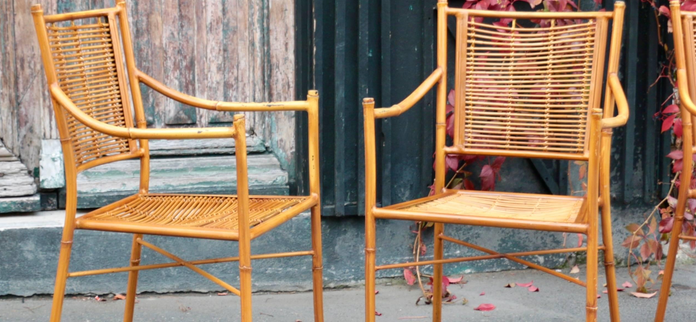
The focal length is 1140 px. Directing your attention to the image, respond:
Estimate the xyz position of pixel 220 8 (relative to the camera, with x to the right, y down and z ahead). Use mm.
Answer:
(-450, -538, 4016)

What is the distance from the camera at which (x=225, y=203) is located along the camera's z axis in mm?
3021

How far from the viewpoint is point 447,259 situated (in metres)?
3.24

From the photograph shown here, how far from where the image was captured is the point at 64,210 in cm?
408

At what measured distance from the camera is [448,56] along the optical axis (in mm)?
4082

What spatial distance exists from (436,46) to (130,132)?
170cm

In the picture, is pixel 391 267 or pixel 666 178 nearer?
pixel 391 267

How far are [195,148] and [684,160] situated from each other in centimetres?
175

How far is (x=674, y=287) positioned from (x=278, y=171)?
1.46m

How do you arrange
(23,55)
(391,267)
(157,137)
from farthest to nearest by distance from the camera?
(23,55), (391,267), (157,137)

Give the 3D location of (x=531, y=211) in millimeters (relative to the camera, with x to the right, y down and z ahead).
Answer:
(467, 129, 2904)

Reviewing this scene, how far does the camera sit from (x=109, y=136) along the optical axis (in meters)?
3.01

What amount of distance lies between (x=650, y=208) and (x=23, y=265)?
2.25 meters

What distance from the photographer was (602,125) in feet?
8.76

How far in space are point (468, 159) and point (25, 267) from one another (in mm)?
1558

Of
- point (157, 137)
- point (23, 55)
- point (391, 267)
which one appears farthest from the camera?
point (23, 55)

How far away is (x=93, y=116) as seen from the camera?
2.99 metres

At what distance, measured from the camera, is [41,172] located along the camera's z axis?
12.9 feet

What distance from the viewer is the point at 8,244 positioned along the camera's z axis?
12.5ft

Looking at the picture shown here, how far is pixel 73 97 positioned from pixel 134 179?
111 centimetres

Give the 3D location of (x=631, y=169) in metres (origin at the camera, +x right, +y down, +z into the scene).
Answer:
(1.02, 0.03, 4.13)

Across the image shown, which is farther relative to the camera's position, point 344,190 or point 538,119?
point 344,190

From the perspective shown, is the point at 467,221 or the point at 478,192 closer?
the point at 467,221
